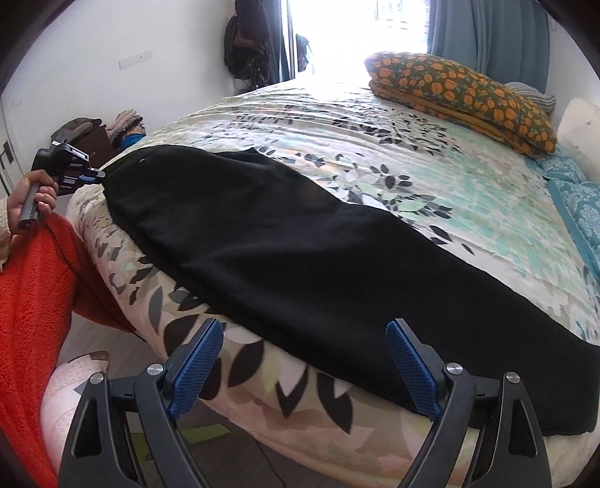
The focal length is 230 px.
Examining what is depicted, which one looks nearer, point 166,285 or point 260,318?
point 260,318

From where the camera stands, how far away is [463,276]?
0.212 m

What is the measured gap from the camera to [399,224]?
26.0cm

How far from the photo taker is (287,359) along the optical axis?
6.74 inches

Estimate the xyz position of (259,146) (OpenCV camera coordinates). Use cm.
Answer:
(-9.8, -24.7, 46.6)

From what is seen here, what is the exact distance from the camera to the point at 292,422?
0.144 meters

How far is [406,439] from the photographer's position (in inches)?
4.84

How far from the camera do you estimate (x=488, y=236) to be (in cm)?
27.1

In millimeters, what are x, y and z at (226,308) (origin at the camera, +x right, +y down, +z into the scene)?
(-71, 47, 200)

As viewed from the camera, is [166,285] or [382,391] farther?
[166,285]

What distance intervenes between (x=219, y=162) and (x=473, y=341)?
1.316ft

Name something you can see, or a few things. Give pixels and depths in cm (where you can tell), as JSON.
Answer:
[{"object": "folded orange-and-green blanket", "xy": [468, 94], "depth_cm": 57.2}, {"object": "orange fleece garment", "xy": [33, 300]}]

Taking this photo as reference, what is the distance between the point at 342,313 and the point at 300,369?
0.060 metres

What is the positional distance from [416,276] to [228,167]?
0.295 m

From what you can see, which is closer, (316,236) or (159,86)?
(316,236)

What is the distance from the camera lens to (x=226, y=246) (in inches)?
9.73

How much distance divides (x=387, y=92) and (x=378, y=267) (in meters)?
1.017

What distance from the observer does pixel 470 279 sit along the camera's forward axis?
20.8cm
